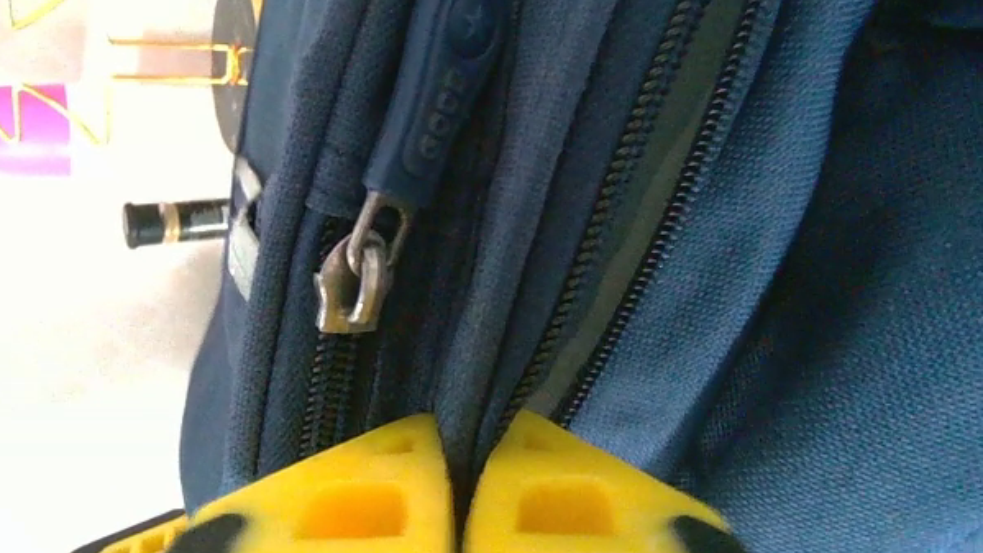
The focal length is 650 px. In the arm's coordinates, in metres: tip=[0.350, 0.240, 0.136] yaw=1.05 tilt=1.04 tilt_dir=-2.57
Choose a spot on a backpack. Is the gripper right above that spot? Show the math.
Backpack: pixel (786, 292)
Going straight down, the gripper lands at: (567, 420)
Error right in the picture ≈ 0.019 m
Error up in the picture ≈ 0.020 m
Picture right, in the arm's axes = (cos(yaw), sin(yaw)) = (cos(1.05), sin(1.05)) = (0.498, 0.867)
Picture up, in the arm's axes = (-sin(yaw), cos(yaw)) = (-0.867, 0.498)
Move = error right × picture right + error up × picture up = 0.019 × (0.498, 0.867) + 0.020 × (-0.867, 0.498) = (-0.008, 0.026) m
Goal = tip + move = (0.350, 0.240) + (-0.008, 0.026) = (0.342, 0.266) m
Distance to move = √((-0.008)² + 0.026²) = 0.027 m
Lined up (within 0.02 m)? 0.027 ≥ 0.02, so no
